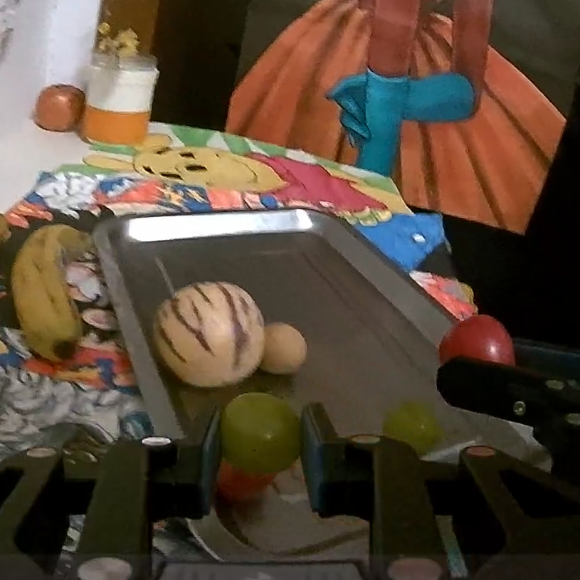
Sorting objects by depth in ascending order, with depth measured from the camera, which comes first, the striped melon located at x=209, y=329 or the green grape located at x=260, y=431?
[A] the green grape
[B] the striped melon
A
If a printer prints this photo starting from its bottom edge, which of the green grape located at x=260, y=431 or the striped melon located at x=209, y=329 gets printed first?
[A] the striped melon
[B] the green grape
B
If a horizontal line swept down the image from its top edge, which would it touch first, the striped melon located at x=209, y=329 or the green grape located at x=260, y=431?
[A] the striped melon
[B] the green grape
A
